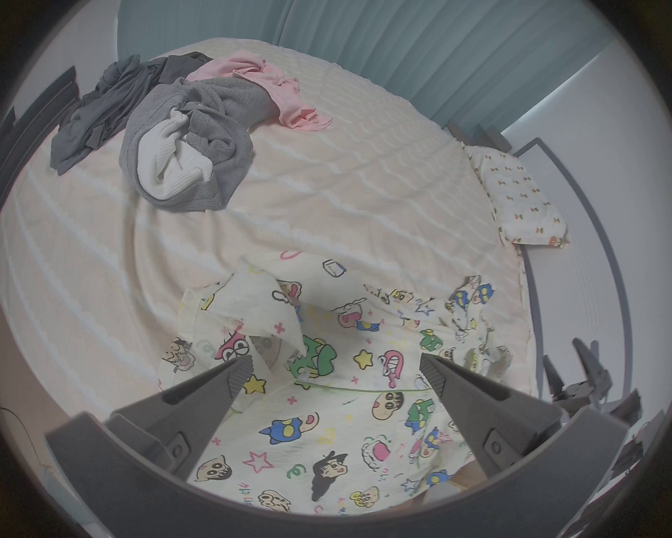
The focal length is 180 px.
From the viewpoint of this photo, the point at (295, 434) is 13.8cm away.
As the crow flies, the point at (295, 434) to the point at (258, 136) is 41.4cm.
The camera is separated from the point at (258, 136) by 25.3cm.
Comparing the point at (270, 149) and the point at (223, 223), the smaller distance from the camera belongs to the point at (223, 223).
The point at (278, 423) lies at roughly 13.6cm from the camera.
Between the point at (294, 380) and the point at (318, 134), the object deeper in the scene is the point at (318, 134).
